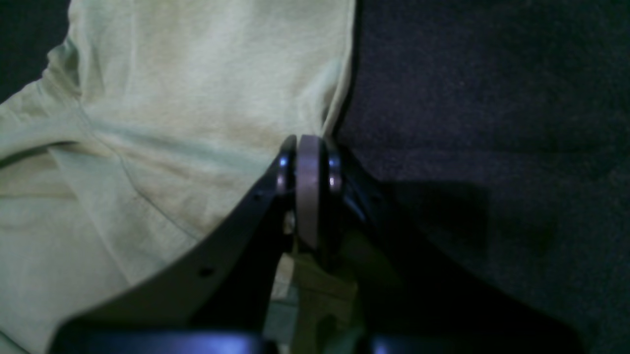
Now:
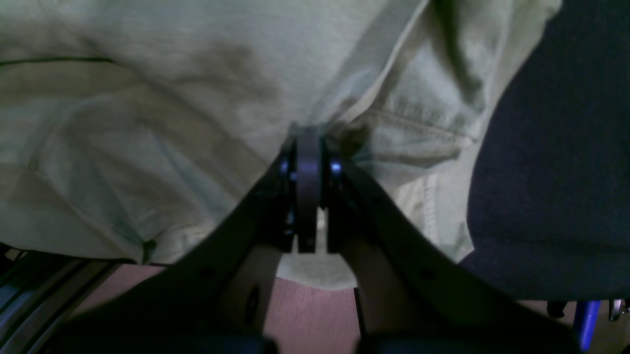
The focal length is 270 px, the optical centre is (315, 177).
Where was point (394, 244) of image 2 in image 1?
on the gripper
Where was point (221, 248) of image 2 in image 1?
on the gripper
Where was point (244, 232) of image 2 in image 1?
on the gripper
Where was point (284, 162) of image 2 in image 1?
on the gripper
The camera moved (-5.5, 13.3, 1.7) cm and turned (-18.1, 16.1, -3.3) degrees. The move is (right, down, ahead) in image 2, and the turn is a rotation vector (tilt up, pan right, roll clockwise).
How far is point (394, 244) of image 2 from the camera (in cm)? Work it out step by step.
Match in image 1: it moves with the camera, so can't triangulate
Depth ~ 6.5 cm
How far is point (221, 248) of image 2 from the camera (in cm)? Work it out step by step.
Match in image 1: it moves with the camera, so can't triangulate
Depth ~ 6.4 cm
